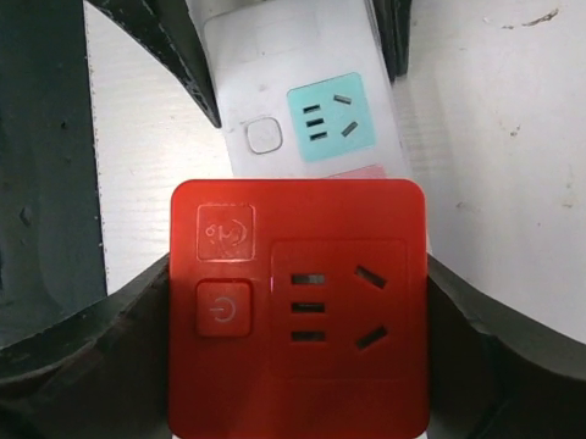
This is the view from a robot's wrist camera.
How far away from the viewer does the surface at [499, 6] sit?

24.6 cm

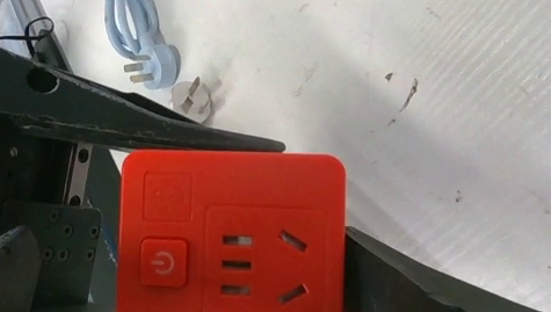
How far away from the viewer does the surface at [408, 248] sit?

26.2 cm

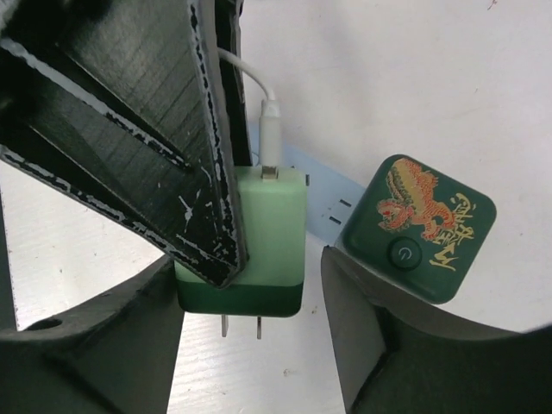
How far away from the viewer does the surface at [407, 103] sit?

27.1 cm

